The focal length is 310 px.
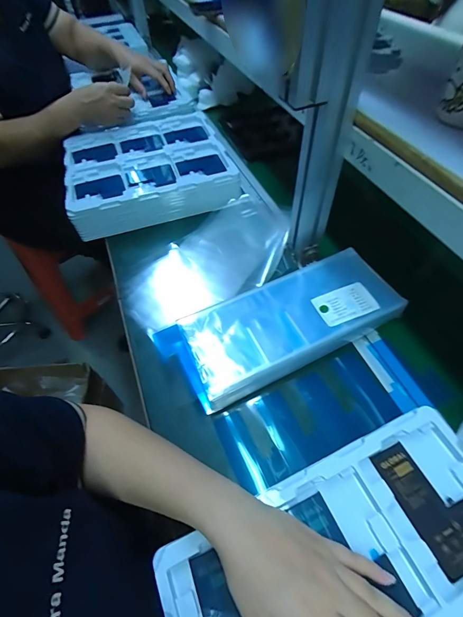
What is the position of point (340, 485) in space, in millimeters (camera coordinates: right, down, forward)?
(109, 178, 314)

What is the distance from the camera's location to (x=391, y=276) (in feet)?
2.609

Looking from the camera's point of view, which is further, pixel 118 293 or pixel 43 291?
pixel 43 291

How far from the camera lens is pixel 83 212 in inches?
21.72

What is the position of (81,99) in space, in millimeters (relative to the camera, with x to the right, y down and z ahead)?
(-308, -429, 641)

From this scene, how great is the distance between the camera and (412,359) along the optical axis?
0.433 m

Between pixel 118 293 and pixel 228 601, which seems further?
pixel 118 293

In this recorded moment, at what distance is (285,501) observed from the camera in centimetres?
30.5

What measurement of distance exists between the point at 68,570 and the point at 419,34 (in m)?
0.758

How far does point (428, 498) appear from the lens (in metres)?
0.303

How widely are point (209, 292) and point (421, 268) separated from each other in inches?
22.01

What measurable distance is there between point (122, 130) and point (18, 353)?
97.9 cm

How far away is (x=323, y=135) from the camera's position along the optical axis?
1.230 ft

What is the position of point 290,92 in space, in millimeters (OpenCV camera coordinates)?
(61, -222, 321)

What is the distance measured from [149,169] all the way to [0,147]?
331 millimetres

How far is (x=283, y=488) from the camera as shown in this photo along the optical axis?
0.310m

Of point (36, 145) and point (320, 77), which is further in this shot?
point (36, 145)

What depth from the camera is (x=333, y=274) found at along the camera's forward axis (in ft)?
1.518

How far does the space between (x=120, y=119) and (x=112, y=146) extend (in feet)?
0.273

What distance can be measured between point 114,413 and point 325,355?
0.913 feet

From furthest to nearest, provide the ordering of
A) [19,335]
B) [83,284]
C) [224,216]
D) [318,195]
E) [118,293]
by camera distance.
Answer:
[83,284]
[19,335]
[224,216]
[118,293]
[318,195]

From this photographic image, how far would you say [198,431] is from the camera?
388 mm

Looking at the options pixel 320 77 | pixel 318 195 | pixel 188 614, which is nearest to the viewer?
pixel 188 614
